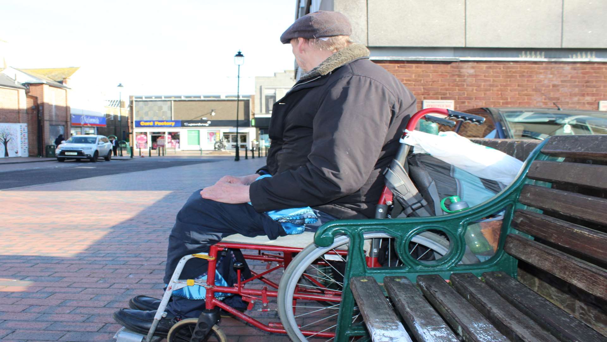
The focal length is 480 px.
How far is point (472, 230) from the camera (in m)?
2.146
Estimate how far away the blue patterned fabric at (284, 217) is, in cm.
223.0
